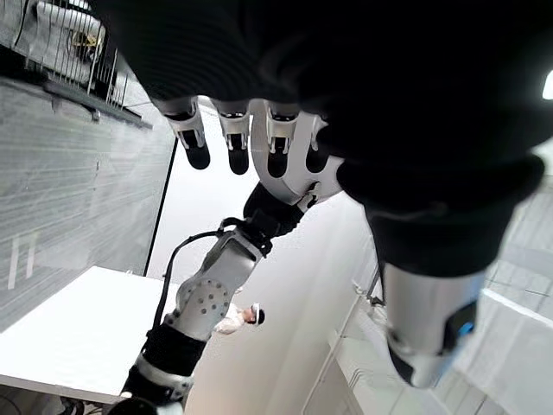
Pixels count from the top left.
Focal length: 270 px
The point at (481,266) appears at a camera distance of 97 mm.
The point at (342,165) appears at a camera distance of 94 mm.
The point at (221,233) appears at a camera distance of 337 mm.
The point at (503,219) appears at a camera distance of 83 mm.
